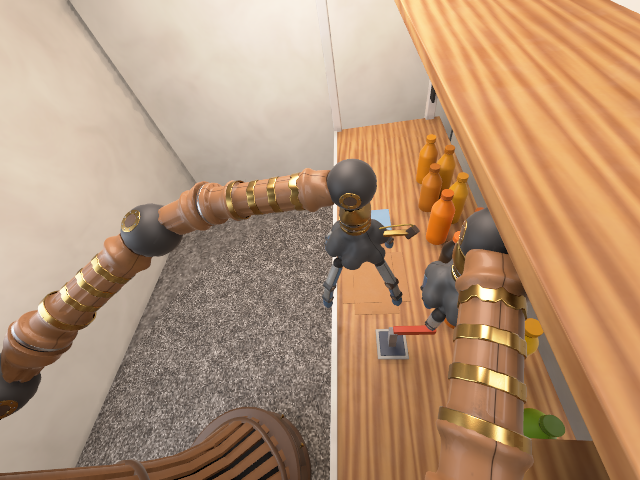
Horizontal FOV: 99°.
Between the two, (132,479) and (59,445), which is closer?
(132,479)

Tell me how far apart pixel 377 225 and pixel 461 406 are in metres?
0.338

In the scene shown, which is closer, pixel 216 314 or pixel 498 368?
pixel 498 368

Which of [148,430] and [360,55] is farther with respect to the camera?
[360,55]

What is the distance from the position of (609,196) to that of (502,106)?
0.621 ft

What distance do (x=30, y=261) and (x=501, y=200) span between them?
2.146m

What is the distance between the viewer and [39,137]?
5.147 feet

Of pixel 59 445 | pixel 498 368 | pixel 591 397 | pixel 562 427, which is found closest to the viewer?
pixel 591 397

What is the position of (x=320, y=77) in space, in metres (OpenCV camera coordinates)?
(0.004, -1.232, 2.059)

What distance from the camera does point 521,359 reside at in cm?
25.7

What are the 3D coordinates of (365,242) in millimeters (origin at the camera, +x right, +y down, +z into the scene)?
(86, 5, 510)

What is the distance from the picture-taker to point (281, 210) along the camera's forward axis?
1.545 feet

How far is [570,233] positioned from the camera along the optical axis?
25.3cm

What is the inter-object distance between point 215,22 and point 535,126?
218.6 cm

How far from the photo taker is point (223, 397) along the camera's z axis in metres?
1.716

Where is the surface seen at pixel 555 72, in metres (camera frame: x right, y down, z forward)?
(0.359, -0.255, 0.414)

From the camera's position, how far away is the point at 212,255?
7.996 ft

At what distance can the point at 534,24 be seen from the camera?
521 mm

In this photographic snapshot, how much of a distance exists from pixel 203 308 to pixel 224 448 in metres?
1.121

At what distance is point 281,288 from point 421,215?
1266 mm

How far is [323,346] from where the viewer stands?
5.895 ft

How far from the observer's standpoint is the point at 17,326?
516mm

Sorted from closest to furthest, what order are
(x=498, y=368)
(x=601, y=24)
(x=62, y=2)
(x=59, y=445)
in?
(x=498, y=368) → (x=601, y=24) → (x=59, y=445) → (x=62, y=2)
